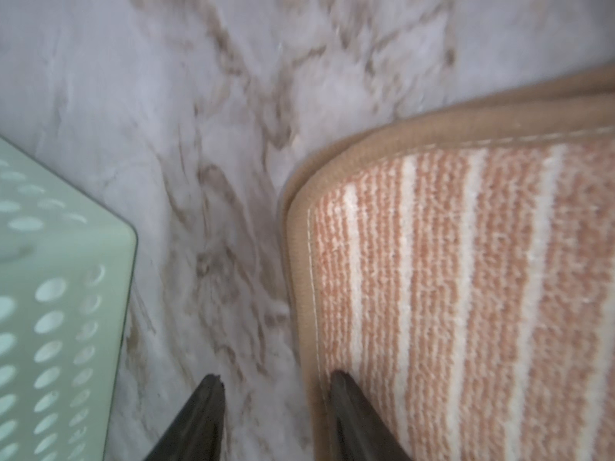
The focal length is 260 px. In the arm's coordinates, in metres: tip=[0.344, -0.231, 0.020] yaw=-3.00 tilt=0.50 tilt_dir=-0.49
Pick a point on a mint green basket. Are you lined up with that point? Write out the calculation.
Mint green basket: at (23, 253)
Spot straight below the gripper: (286, 370)
Error right in the image: about -0.070 m
Error up in the image: about 0.047 m
Image right, in the arm's axes = (cos(yaw), sin(yaw)) = (cos(-3.00), sin(-3.00)) = (-0.990, -0.141)
Image up, in the arm's axes = (-sin(yaw), cos(yaw)) = (0.141, -0.990)
Move = error right * image right + error up * image up = -0.070 * (-0.990, -0.141) + 0.047 * (0.141, -0.990) = (0.076, -0.037) m
New position = tip + move = (0.344, -0.231) + (0.076, -0.037) = (0.420, -0.268) m
Distance to move = sqrt(0.076^2 + (-0.037)^2) = 0.085 m
Lined up (within 0.02 m)? 0.085 >= 0.02, so no
